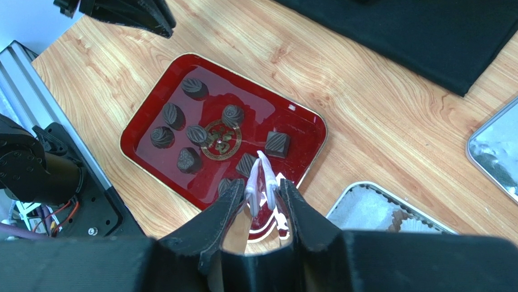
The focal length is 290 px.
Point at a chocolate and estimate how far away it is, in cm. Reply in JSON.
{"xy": [279, 139], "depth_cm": 34.6}
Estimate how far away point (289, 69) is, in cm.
37.9
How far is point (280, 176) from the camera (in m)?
0.339
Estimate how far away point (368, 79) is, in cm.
35.2
